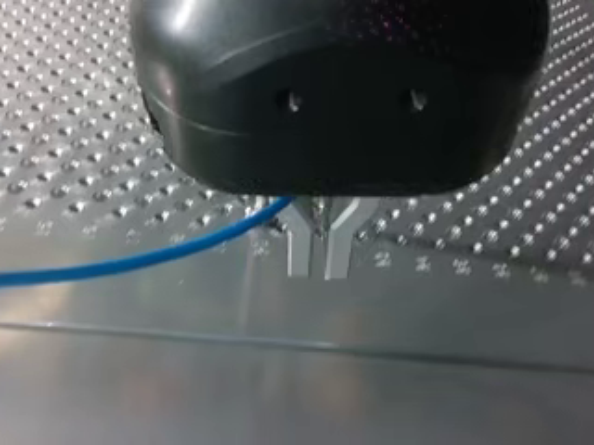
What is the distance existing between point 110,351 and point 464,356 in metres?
0.146

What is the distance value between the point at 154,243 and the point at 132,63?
0.165 m

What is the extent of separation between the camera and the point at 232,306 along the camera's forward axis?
24.0 cm

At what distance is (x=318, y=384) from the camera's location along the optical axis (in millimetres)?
219

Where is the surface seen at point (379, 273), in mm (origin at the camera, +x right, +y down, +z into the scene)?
(39, 24, 269)

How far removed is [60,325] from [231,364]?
0.069 m

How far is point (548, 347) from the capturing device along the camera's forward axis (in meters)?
0.252

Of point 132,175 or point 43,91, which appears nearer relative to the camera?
point 132,175

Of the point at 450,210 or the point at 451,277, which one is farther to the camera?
the point at 450,210

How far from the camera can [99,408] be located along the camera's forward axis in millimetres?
197

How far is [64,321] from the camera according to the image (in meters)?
0.220

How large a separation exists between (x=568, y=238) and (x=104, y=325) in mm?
243

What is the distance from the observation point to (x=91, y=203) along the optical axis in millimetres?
271

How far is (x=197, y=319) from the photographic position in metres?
0.232

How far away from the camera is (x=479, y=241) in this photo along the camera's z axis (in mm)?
297

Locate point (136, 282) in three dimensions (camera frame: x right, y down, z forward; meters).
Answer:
(-0.069, 0.026, 0.240)
